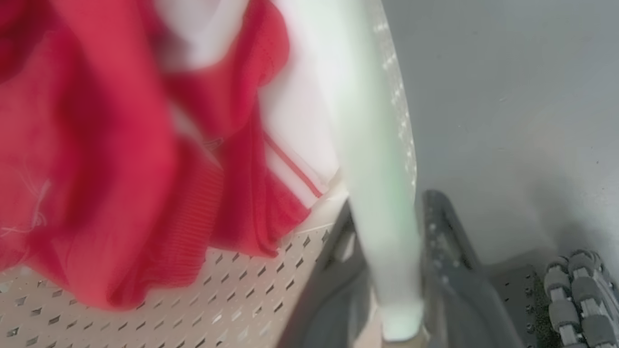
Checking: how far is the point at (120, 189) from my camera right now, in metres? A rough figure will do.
0.22
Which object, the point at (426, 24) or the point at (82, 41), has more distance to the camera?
point at (426, 24)
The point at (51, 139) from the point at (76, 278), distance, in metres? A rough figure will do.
0.07
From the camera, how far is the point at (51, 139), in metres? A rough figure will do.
0.21
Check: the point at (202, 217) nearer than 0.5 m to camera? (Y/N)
Y
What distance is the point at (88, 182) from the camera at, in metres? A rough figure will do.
0.23
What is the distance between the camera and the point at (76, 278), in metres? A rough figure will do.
0.23
